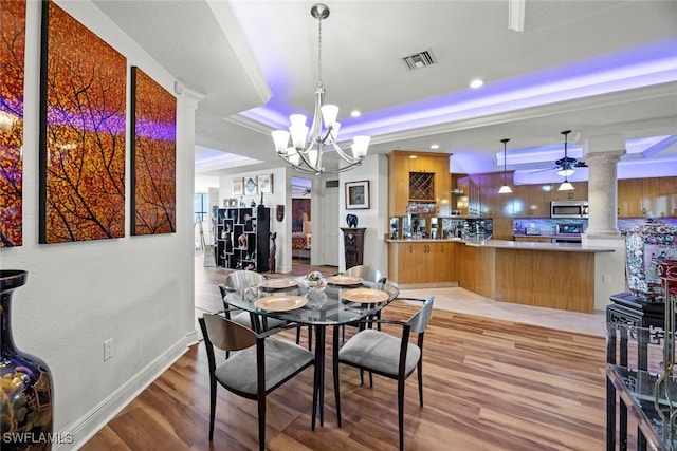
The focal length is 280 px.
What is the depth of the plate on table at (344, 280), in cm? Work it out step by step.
Opposite edges: (327, 279), (362, 281)
Actual span ≈ 31.1 cm
Span in pixels = √((362 − 327)² + (281 − 279)²) = 35 px
Distance = focal length × actual span ÷ span in pixels = 280 × 31.1 ÷ 35 = 248.8 cm
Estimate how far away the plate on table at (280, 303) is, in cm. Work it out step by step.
Opposite edges: (254, 303), (308, 302)
Actual span ≈ 35.1 cm
Span in pixels = √((308 − 254)² + (303 − 302)²) = 54 px
Distance = focal length × actual span ÷ span in pixels = 280 × 35.1 ÷ 54 = 182.0 cm
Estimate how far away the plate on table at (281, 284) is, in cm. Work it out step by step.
Opposite edges: (260, 285), (297, 282)
Actual span ≈ 31.5 cm
Span in pixels = √((297 − 260)² + (285 − 282)²) = 37 px
Distance = focal length × actual span ÷ span in pixels = 280 × 31.5 ÷ 37 = 238.4 cm
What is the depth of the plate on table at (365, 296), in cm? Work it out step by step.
Opposite edges: (341, 295), (388, 295)
Actual span ≈ 33.8 cm
Span in pixels = 388 − 341 = 47 px
Distance = focal length × actual span ÷ span in pixels = 280 × 33.8 ÷ 47 = 201.4 cm
